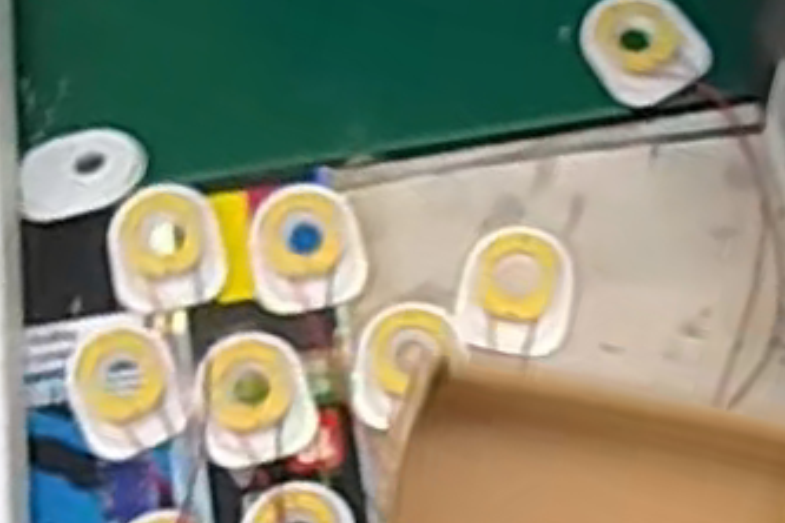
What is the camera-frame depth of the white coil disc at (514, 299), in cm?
62.9
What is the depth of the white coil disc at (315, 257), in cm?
63.6
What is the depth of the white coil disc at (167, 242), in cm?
63.1
